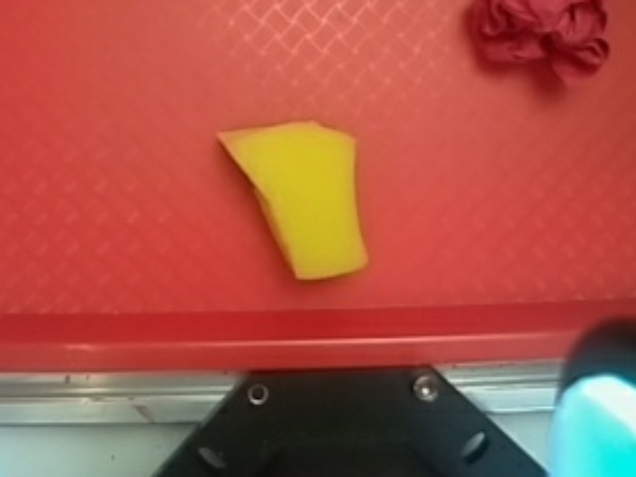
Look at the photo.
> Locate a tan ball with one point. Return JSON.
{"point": null}
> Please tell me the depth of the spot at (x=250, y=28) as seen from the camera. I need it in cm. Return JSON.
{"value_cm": 28.5}
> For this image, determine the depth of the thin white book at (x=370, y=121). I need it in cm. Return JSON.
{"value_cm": null}
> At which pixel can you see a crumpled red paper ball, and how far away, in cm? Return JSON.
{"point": [546, 10], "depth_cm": 23.6}
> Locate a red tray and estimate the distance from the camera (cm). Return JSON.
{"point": [1, 146], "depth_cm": 28.3}
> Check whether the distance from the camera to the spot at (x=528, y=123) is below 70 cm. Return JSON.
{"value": true}
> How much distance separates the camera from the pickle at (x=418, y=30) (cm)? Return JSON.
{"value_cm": null}
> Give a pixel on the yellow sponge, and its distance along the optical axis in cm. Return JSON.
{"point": [300, 196], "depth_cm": 25.4}
